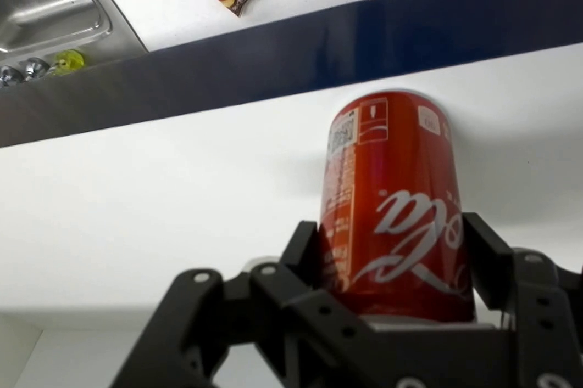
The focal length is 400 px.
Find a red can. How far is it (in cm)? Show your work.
Position in the image: (396, 164)
Edge pixels: (320, 220), (460, 201)
Apparent size = sqrt((460 - 320)^2 + (220 - 201)^2) = 141 px
Physical size: about 5.2 cm
Depth = focal length * physical size / apparent size = 400 * 5.2 / 141 = 14.8 cm
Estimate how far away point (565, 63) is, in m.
0.156
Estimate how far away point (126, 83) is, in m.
0.240
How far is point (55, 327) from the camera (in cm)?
53.0
